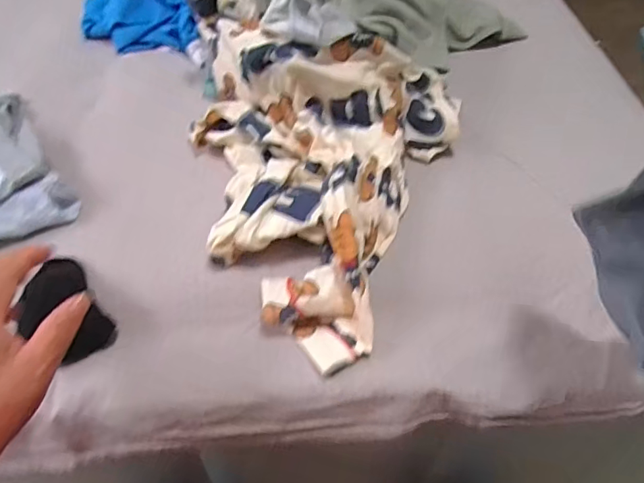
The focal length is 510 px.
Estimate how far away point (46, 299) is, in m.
0.440
